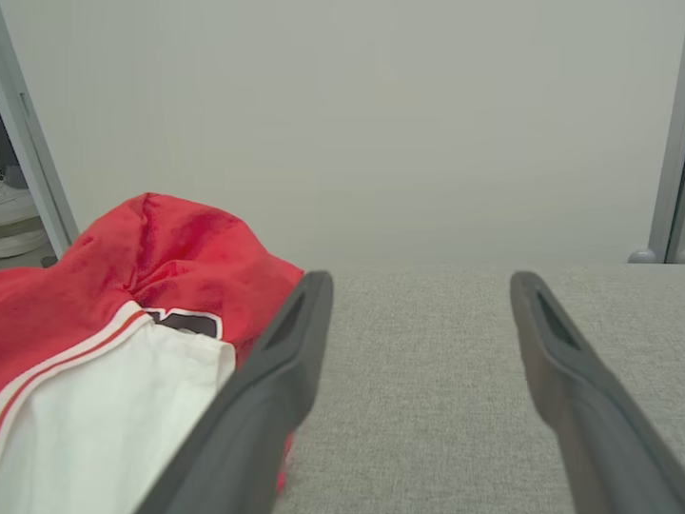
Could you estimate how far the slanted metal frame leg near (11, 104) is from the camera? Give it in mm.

849 mm.

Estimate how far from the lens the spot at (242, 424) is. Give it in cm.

7.2 cm.

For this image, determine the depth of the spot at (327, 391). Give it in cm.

29.5 cm.

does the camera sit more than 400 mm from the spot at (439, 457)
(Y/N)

N.

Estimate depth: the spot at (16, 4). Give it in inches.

29.5 in.

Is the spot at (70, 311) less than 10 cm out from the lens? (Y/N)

N.

